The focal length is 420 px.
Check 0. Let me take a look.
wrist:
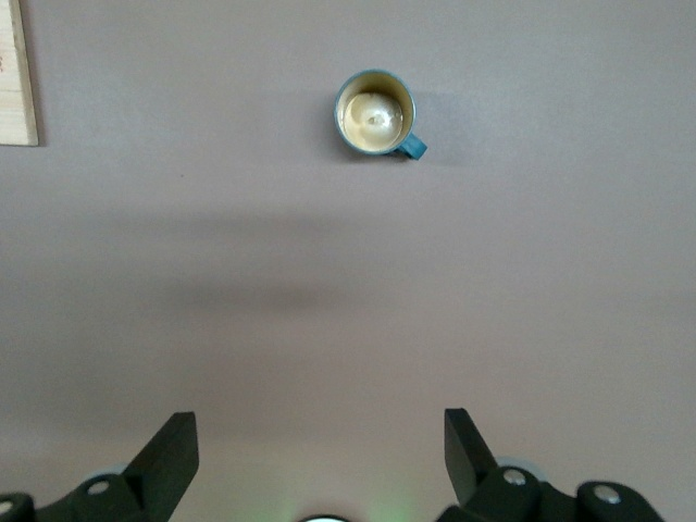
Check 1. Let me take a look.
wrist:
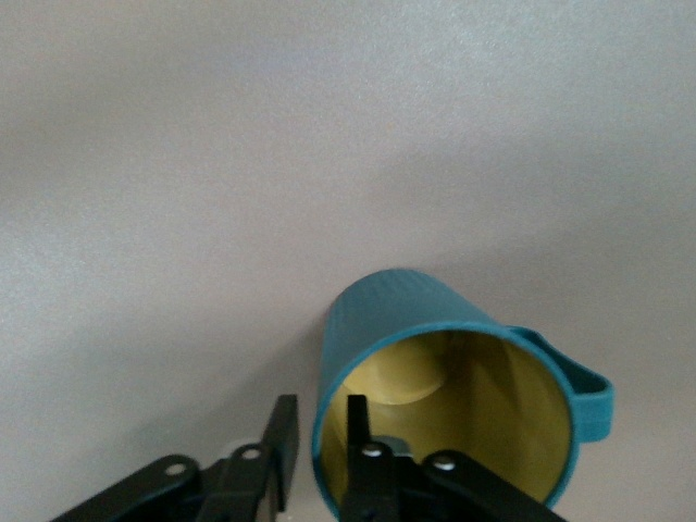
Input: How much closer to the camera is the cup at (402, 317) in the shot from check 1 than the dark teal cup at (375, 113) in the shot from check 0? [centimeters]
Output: 37.7cm
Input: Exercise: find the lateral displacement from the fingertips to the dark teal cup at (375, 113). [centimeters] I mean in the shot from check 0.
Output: 4.5cm right
